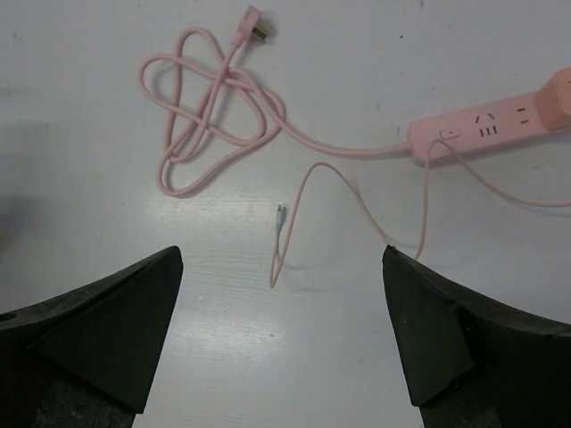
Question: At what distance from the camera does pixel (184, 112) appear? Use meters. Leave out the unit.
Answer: 0.430

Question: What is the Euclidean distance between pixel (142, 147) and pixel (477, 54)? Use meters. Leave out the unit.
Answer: 0.412

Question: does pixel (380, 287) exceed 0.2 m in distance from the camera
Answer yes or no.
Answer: yes

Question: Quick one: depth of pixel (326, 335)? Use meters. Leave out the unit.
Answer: 0.381

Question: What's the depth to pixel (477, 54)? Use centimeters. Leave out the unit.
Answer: 38.5

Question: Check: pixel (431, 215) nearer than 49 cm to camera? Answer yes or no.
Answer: yes

